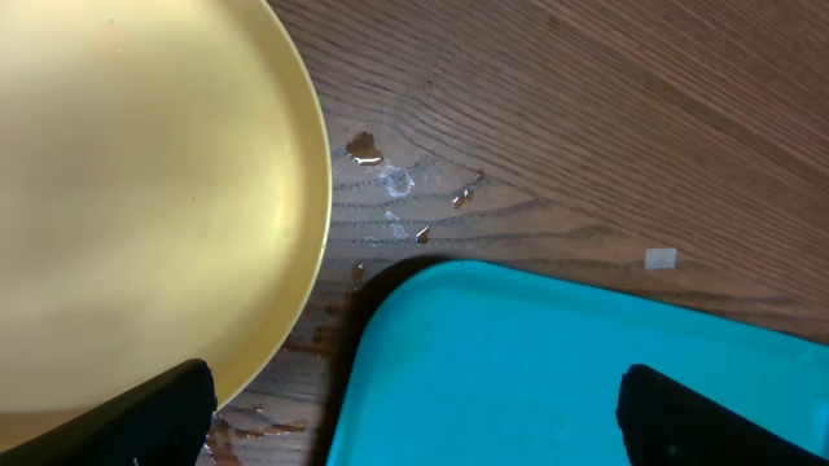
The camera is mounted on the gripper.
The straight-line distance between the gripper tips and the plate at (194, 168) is 12.2 centimetres.
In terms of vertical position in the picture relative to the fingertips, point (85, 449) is further down.
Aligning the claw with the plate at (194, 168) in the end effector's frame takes 8.4 centimetres left and 2.4 centimetres up.
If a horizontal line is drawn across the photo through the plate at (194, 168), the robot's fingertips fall below it.
